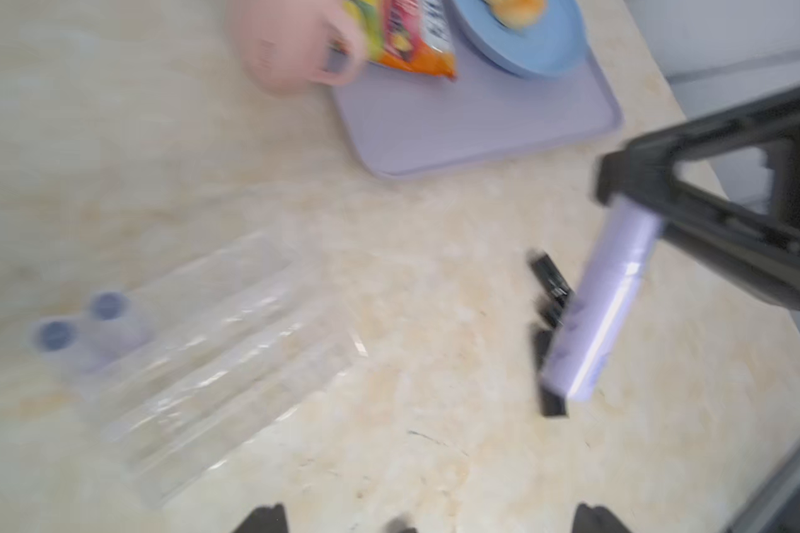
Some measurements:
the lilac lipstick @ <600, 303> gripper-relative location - Right: 4.8 cm, up: 3.2 cm, forward: 3.5 cm.
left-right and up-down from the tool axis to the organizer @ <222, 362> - Left: 13.2 cm, down: 9.0 cm.
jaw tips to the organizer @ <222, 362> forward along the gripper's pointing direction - 17.1 cm.
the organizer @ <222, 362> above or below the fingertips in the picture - Above.
